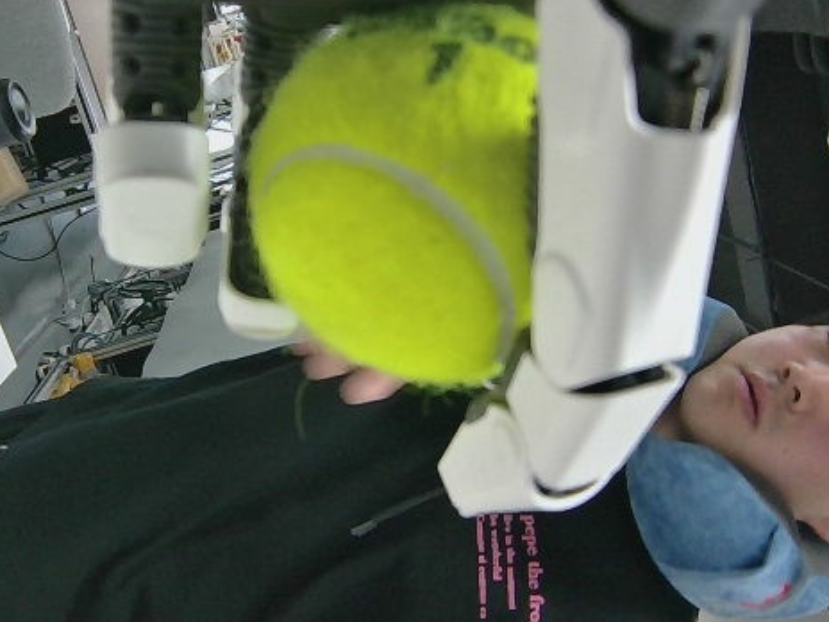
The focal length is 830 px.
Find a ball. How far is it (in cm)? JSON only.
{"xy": [390, 161], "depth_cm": 9.6}
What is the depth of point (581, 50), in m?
0.073
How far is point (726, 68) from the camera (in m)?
0.073
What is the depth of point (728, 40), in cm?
7.1
